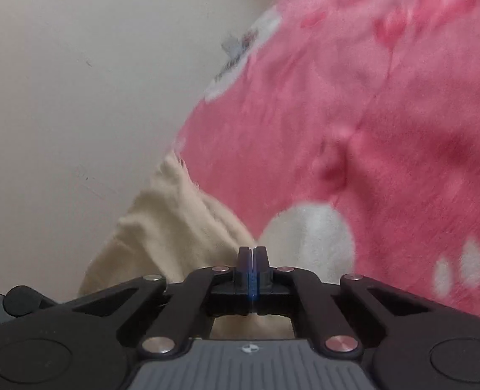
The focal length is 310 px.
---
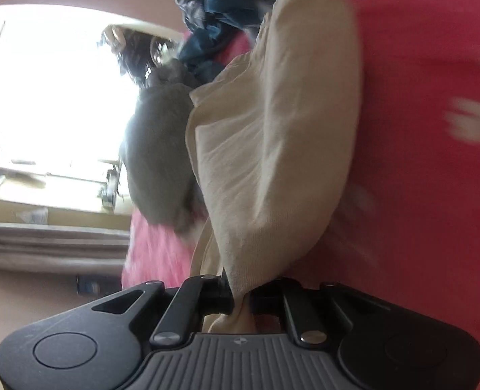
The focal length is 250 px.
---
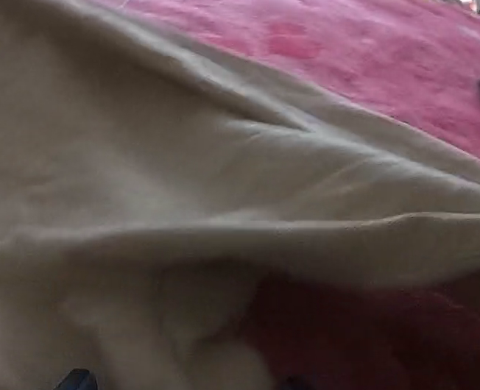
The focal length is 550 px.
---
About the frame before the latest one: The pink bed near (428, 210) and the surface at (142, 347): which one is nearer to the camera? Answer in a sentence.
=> The surface at (142, 347) is the nearer one.
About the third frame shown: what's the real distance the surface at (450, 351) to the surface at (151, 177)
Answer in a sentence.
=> My estimate is 14.1 cm.
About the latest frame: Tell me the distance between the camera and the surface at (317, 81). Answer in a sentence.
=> I'd estimate 39.8 cm.
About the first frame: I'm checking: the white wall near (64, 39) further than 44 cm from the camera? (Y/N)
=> Y
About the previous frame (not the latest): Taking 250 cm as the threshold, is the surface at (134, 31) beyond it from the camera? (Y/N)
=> N
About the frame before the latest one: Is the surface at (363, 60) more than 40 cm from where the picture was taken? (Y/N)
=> N
